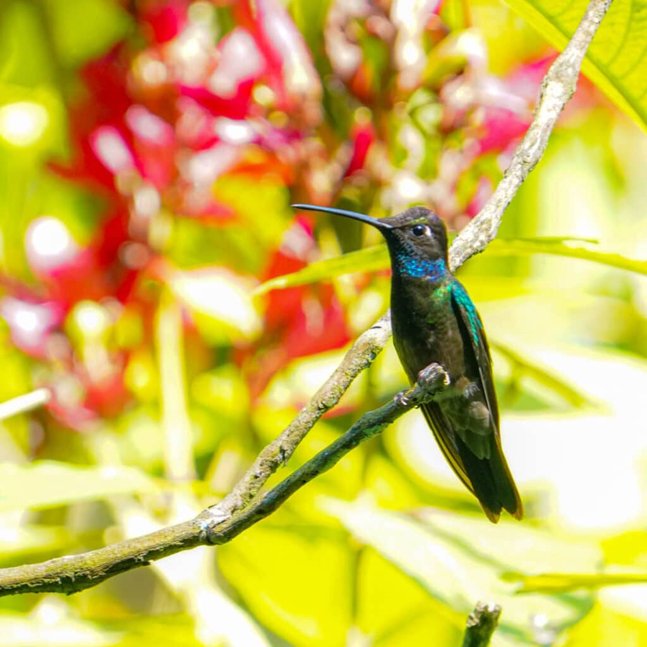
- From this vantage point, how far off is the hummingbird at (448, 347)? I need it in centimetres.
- 47.7 cm
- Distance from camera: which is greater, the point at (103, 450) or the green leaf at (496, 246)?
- The point at (103, 450)
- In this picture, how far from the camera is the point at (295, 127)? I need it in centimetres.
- 60.1 cm
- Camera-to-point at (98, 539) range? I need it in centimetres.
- 60.0 cm
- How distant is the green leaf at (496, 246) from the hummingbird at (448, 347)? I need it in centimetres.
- 4.0 cm
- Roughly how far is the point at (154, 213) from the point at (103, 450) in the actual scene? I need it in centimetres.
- 10.7 cm
